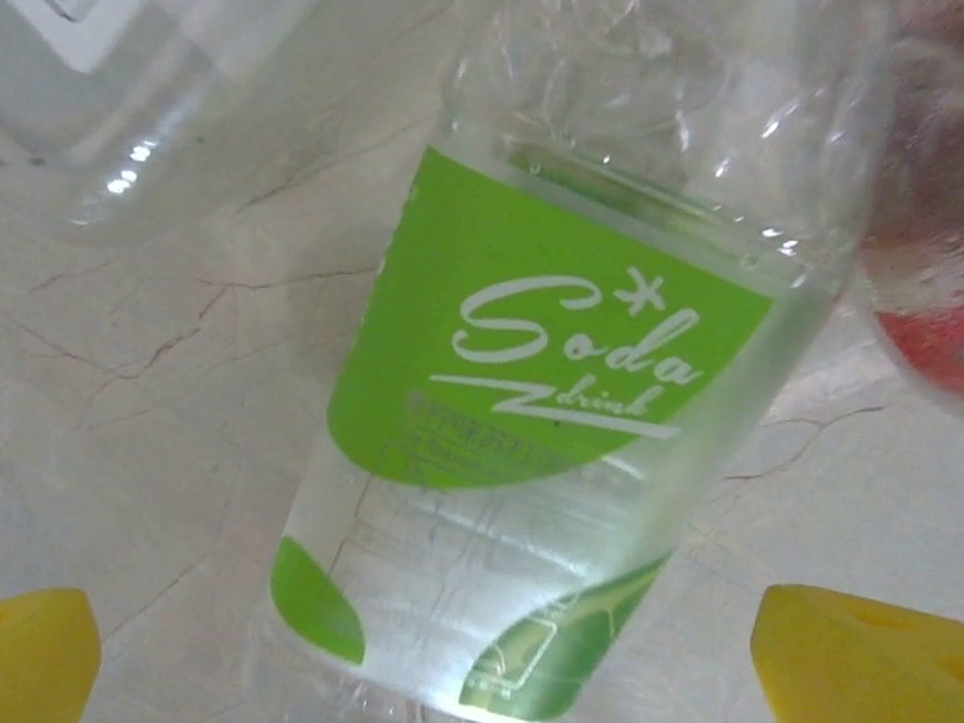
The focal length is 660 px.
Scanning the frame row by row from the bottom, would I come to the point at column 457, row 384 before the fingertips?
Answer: no
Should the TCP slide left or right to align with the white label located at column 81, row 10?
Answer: left
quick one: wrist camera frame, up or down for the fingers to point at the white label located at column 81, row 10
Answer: up
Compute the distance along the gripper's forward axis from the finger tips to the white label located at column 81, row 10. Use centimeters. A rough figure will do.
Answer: 2 cm
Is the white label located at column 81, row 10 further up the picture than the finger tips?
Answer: yes
